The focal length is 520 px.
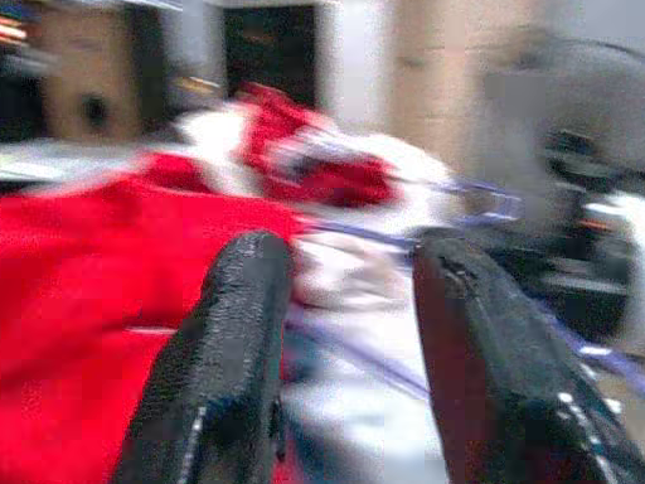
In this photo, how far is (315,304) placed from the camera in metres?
0.458

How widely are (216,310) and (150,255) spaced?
0.276 metres

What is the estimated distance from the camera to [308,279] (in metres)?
0.460

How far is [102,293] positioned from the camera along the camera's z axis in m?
0.270

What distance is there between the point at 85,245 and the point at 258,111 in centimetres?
60.2

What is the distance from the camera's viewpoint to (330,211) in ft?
2.510

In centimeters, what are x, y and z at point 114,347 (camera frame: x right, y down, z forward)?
(-10.2, 5.2, 25.0)

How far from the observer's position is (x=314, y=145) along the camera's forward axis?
748 mm

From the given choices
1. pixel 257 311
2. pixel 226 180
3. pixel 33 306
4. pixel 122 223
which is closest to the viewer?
pixel 257 311

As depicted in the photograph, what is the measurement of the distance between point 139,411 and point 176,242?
0.961 ft

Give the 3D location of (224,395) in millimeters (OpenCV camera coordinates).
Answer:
(-11, 17, 57)

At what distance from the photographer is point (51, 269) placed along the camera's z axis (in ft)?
0.907

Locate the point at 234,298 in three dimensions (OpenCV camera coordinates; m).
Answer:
(-0.012, 0.008, 0.071)

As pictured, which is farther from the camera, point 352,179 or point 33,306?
point 352,179

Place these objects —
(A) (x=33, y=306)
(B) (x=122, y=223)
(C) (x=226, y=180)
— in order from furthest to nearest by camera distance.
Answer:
1. (C) (x=226, y=180)
2. (B) (x=122, y=223)
3. (A) (x=33, y=306)

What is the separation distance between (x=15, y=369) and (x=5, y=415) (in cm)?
2.0

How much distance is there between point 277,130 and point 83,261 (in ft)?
1.947

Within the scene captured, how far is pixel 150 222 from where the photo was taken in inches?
14.13

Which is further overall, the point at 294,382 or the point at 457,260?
the point at 294,382

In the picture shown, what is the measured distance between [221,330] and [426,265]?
39 millimetres

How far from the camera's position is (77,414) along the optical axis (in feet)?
0.737

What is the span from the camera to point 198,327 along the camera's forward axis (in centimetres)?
6.6

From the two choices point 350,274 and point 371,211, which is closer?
point 350,274
